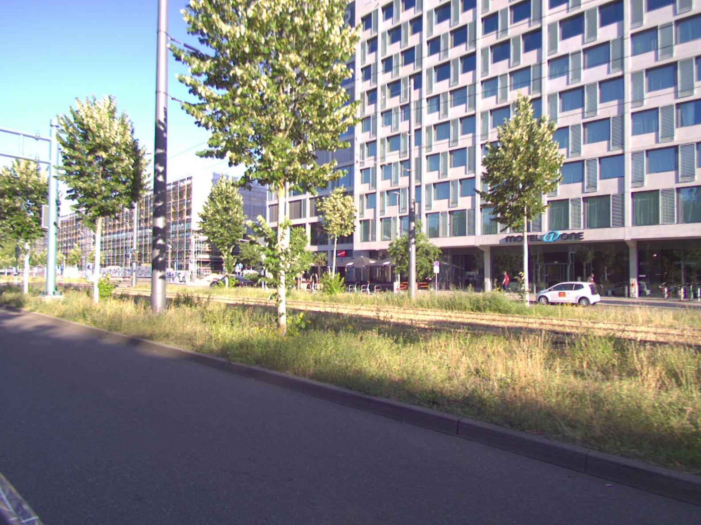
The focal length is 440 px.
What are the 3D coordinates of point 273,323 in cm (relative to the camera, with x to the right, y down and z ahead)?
(-165, 128, 947)

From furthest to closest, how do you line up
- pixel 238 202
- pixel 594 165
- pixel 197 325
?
1. pixel 594 165
2. pixel 238 202
3. pixel 197 325

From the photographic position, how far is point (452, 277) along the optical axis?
43.5m

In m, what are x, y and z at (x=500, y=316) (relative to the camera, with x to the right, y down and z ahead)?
(4.85, 1.70, 14.31)

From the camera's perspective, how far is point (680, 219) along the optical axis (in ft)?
98.5

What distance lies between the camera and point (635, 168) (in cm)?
3160

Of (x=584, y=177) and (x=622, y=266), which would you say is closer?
(x=584, y=177)

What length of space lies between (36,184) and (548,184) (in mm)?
22881

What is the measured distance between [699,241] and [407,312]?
27.4 meters

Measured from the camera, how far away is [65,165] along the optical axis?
15.0 meters

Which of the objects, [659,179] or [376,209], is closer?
[659,179]

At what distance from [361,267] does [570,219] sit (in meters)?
19.2

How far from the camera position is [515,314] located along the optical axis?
14352mm

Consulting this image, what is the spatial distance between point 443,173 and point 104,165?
32887mm

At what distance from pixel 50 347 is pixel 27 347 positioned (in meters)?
0.43

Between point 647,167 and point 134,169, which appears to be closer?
point 134,169

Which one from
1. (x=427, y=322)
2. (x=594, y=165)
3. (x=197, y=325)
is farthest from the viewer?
(x=594, y=165)

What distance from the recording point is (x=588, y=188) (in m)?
33.8

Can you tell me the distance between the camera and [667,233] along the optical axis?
30122 millimetres

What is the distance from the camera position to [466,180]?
4068cm

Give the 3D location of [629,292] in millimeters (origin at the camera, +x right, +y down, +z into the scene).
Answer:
(25275, 2687, 40324)

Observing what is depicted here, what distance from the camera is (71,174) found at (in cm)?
1487

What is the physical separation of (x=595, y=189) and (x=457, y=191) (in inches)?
449
